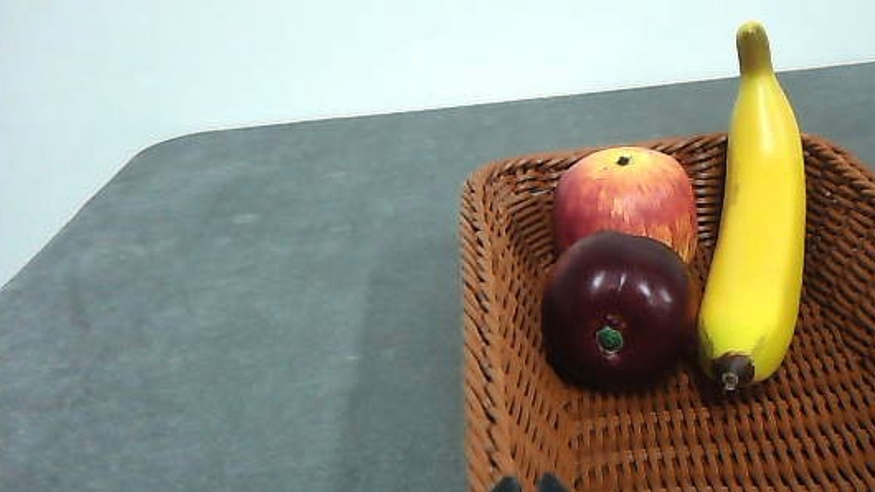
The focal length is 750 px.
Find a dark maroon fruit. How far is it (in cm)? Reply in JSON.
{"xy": [618, 316], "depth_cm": 28.7}
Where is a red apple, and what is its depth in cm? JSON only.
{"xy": [624, 189], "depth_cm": 33.4}
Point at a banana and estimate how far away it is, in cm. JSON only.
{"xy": [750, 307], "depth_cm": 28.9}
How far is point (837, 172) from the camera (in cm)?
36.0
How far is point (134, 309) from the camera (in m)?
0.421
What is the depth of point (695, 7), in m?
0.673
